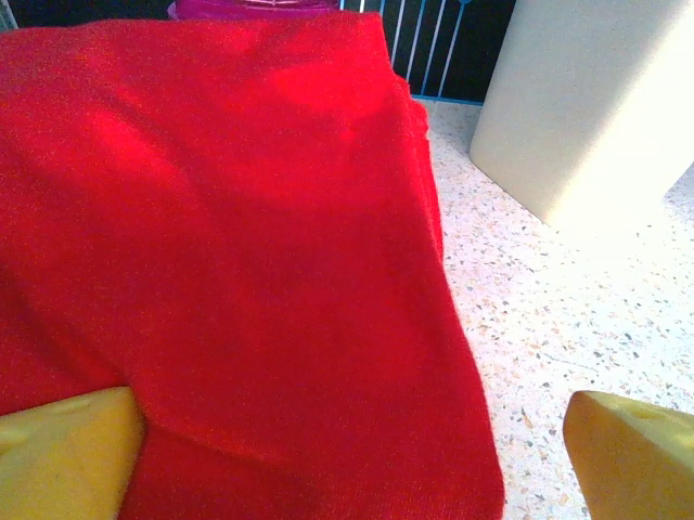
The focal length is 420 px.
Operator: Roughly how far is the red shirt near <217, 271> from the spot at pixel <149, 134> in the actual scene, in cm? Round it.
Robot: The distance is about 5 cm.
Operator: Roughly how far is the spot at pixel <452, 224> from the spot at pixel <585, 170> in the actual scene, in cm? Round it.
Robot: The distance is about 9 cm.
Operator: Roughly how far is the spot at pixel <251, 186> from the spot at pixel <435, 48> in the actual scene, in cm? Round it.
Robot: The distance is about 36 cm.
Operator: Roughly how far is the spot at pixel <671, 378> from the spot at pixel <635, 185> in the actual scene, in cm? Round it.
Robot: The distance is about 12 cm.
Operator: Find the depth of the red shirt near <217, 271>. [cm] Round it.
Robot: 11 cm from the camera.
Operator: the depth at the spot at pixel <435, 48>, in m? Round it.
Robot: About 0.41 m.
